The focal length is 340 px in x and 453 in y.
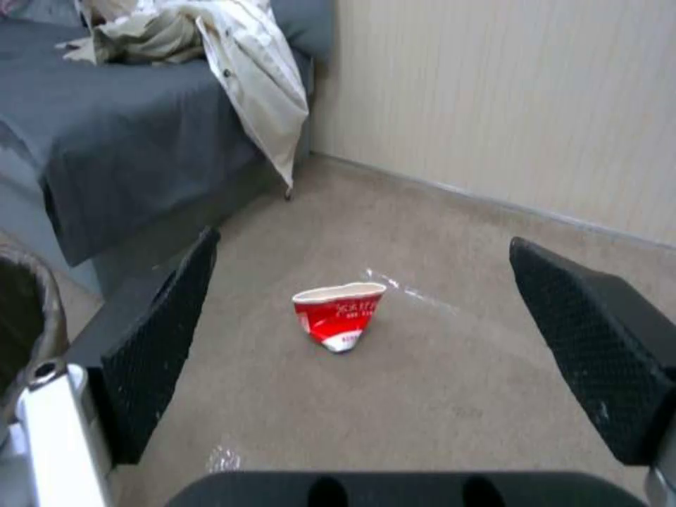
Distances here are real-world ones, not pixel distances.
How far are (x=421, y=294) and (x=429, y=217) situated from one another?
0.266 metres

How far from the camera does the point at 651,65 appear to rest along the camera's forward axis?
0.729 meters

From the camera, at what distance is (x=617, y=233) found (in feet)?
2.822

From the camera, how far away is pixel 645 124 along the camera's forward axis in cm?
76.5

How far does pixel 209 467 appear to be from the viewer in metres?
0.452

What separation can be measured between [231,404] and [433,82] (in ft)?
2.605

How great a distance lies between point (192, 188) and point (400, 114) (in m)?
0.606

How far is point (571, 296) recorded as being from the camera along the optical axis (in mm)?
95

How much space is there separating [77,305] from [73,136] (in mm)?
270

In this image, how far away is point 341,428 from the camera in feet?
1.610

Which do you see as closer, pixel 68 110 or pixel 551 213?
pixel 68 110

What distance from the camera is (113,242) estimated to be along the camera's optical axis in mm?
609

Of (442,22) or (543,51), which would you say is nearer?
(543,51)

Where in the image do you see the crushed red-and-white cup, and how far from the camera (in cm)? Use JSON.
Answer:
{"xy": [340, 315], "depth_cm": 58.2}

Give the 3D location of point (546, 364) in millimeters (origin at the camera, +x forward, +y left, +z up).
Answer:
(576, -349, -138)

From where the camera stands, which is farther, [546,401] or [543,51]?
[543,51]

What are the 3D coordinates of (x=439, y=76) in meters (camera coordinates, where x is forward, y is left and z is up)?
(0.929, -0.274, 0.363)

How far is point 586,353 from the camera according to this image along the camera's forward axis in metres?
0.091
